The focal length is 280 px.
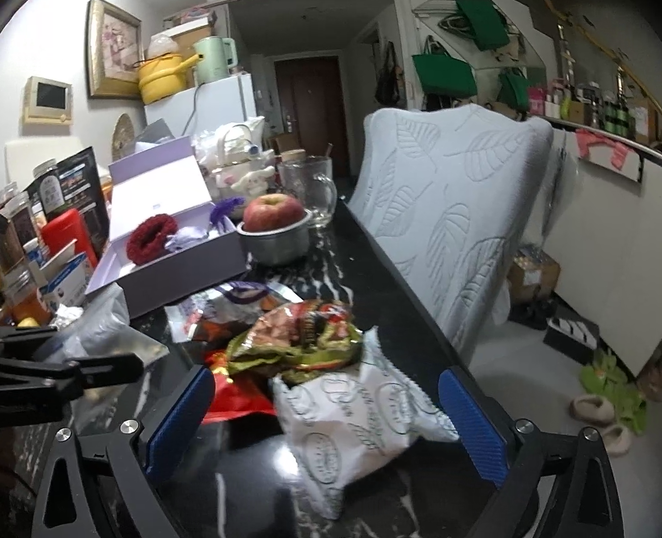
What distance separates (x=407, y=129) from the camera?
501mm

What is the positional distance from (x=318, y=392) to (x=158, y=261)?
25.9 centimetres

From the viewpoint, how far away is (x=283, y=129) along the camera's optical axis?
3.57m

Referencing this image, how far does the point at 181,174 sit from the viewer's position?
0.54 metres

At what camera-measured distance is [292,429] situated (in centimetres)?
12.3

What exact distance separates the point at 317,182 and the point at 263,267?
157mm

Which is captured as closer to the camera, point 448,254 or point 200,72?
point 448,254

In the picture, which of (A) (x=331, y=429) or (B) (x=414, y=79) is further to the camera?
(B) (x=414, y=79)

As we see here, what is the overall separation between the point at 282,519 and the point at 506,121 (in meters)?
0.50

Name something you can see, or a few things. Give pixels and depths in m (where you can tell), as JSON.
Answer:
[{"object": "red packet", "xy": [239, 392], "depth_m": 0.159}, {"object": "glass mug", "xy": [308, 192]}, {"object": "white snack packet", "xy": [355, 419], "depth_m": 0.112}, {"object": "green-gold packet", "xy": [302, 334], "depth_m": 0.178}]

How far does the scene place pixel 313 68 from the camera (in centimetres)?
316.0

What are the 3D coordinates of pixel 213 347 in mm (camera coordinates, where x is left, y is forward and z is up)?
(98, 206, -64)

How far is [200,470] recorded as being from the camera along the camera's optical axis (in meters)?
0.13

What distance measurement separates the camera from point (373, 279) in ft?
1.01

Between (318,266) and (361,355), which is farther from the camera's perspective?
(318,266)

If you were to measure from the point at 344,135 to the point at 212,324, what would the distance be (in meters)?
4.07

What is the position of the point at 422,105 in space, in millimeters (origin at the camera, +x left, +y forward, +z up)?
(-665, 1670, 1196)

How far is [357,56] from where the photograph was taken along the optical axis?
2.77 m
